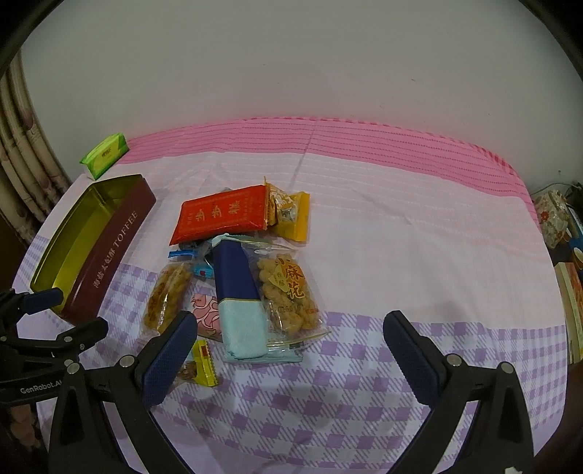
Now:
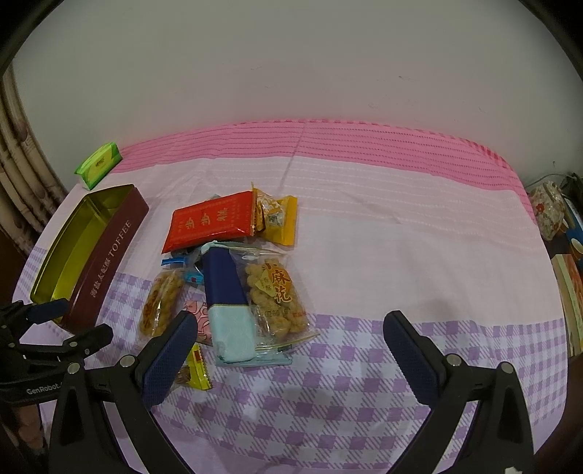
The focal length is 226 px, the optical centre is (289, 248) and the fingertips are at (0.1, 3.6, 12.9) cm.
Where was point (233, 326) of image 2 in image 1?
[243, 321]
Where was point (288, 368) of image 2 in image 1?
[298, 365]
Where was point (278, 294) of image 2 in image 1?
[291, 289]
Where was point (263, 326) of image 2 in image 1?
[276, 322]
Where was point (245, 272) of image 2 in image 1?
[257, 266]
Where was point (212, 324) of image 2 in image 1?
[222, 319]
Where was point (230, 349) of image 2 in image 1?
[240, 344]
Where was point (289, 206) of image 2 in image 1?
[302, 202]
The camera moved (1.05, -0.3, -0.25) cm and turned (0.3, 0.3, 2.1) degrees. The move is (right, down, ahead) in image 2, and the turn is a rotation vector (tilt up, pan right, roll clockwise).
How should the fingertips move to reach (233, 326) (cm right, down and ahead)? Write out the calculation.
Same point in image 1: (243, 321)
Lens distortion: too large to triangulate
Estimated depth ≈ 15.8 cm
Right of the camera ≈ -4.2 cm
Down from the camera ≈ 5.8 cm
Offset = (right, down, depth) - fingertips = (-4.2, 5.8, 15.8) - (0.1, 3.6, 12.9) = (-4.3, 2.2, 2.9) cm
Between the fingers? no
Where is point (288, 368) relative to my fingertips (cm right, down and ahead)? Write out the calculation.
Same point in image 1: (298, 365)
Lens distortion: too large to triangulate
Estimated depth ≈ 16.2 cm
Right of the camera ≈ -0.1 cm
Down from the camera ≈ 9.5 cm
Offset = (right, down, depth) - fingertips = (-0.1, 9.5, 16.2) - (0.1, 3.6, 12.9) = (-0.2, 5.9, 3.3) cm
Between the fingers? no
